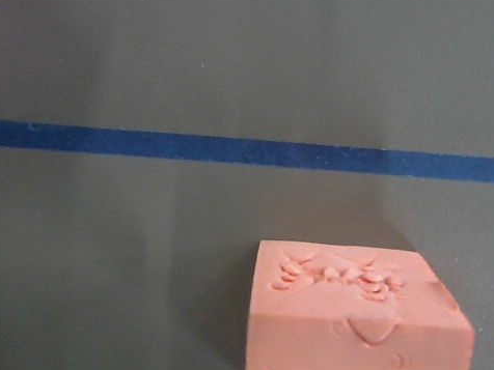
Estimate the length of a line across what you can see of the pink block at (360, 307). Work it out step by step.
Real span ≈ 6.1 cm
Edge pixels: (250, 307), (458, 307)
Span in the image = 458 - 250 = 208 px
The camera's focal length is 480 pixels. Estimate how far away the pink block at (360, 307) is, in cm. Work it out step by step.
Depth = focal length · real span / span in the image = 480 · 6.1 / 208 = 14.1 cm
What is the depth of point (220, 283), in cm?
18.5
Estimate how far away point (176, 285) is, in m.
0.185
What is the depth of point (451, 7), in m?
0.178
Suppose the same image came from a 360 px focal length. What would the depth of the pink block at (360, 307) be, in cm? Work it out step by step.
Depth = focal length · real span / span in the image = 360 · 6.1 / 208 = 10.6 cm
